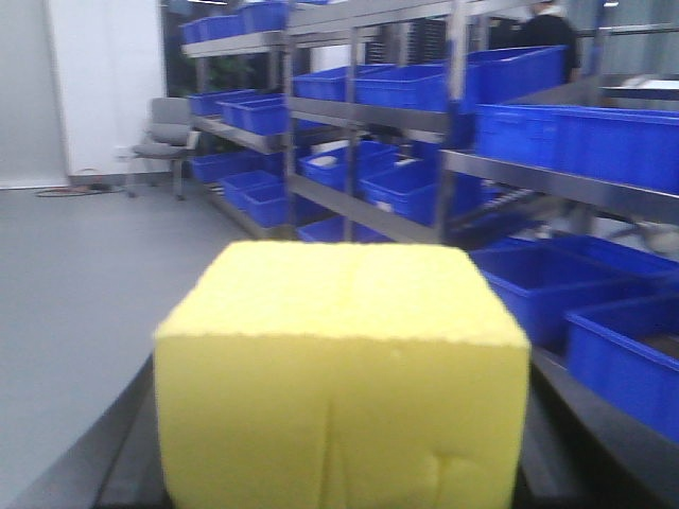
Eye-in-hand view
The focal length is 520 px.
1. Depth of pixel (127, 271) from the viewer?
3.020 m or so.
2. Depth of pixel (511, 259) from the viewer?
1.679 m or so.
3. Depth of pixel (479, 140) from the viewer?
1.412 m or so.
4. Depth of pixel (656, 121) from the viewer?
1.033 m or so.
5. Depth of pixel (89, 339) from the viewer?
2.249 m or so.
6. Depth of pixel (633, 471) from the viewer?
0.071 m or so.
